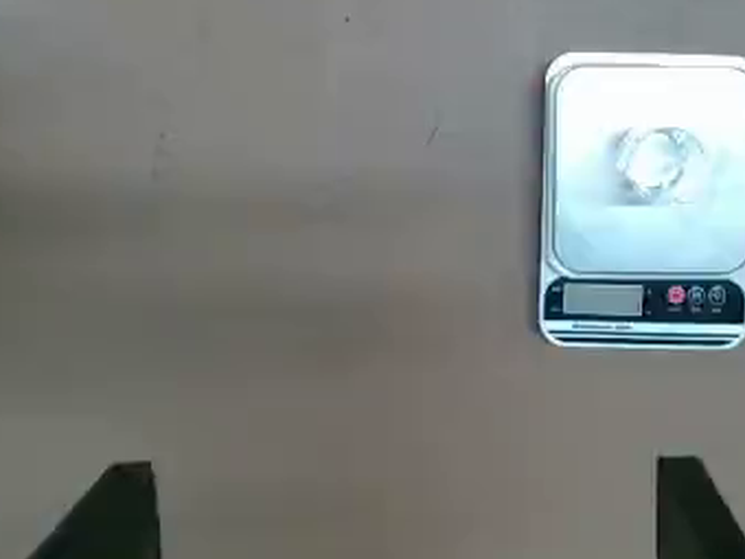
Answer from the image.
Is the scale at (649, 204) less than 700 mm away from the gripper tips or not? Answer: Yes
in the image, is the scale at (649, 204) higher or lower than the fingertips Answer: Higher
